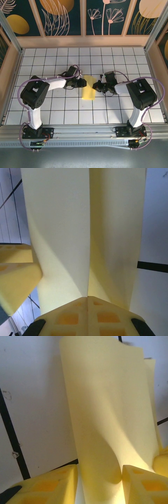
Seen from the wrist camera, the paper seen at column 108, row 423 is offset from the fingertips by 0.007 m right.
Only counting the approach direction, the paper seen at column 108, row 423 is forward of the fingertip plane by 0.028 m.
Per the wrist feed, pointing the jaws at the paper seen at column 108, row 423 needs a move up.
